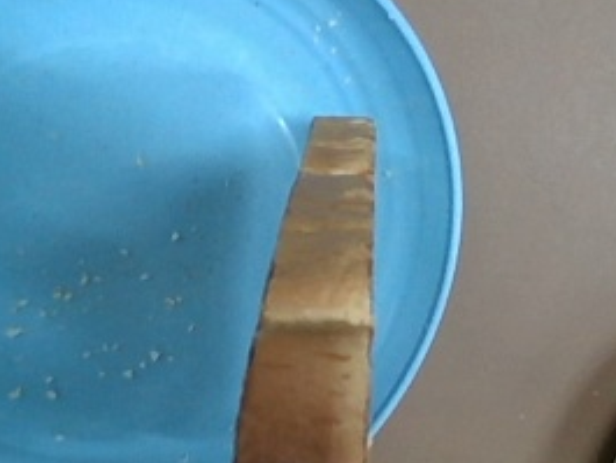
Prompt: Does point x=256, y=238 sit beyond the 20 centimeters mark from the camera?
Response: Yes

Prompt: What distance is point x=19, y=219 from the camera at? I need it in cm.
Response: 23.7 centimeters

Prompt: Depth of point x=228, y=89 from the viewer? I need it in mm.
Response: 250 millimeters

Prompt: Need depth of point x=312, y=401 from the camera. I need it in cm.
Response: 12.6 centimeters

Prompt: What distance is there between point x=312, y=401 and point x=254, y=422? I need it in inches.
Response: 0.3 inches

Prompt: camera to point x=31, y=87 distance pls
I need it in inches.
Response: 9.0 inches

